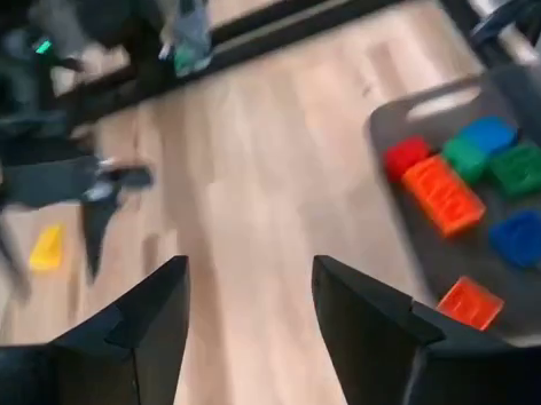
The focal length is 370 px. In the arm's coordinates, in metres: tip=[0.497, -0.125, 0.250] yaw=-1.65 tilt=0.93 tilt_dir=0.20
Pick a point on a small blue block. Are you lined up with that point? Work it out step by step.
Small blue block: pixel (525, 239)
Going straight down, the gripper lands at: (336, 367)
Error right in the picture: about 0.158 m
Error up in the picture: about 0.083 m
Picture right, in the arm's axes = (cos(yaw), sin(yaw)) = (cos(-1.65), sin(-1.65)) = (-0.079, -0.997)
Picture up, in the arm's axes = (-sin(yaw), cos(yaw)) = (0.997, -0.079)
Move = error right * picture right + error up * picture up = 0.158 * (-0.079, -0.997) + 0.083 * (0.997, -0.079) = (0.070, -0.164) m
New position = tip + move = (0.497, -0.125) + (0.070, -0.164) = (0.567, -0.289) m
Distance to move = sqrt(0.070^2 + (-0.164)^2) = 0.178 m
Lined up (within 0.02 m)? 0.178 >= 0.02, so no
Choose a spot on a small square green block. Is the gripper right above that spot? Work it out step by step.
Small square green block: pixel (523, 167)
Going straight down, the gripper lands at: (336, 367)
Error right in the picture: about 0.176 m
Error up in the picture: about 0.144 m
Picture right, in the arm's axes = (cos(yaw), sin(yaw)) = (cos(-1.65), sin(-1.65)) = (-0.079, -0.997)
Picture up, in the arm's axes = (-sin(yaw), cos(yaw)) = (0.997, -0.079)
Move = error right * picture right + error up * picture up = 0.176 * (-0.079, -0.997) + 0.144 * (0.997, -0.079) = (0.130, -0.187) m
New position = tip + move = (0.497, -0.125) + (0.130, -0.187) = (0.627, -0.312) m
Distance to move = sqrt(0.130^2 + (-0.187)^2) = 0.228 m
Lined up (within 0.02 m)? 0.228 >= 0.02, so no
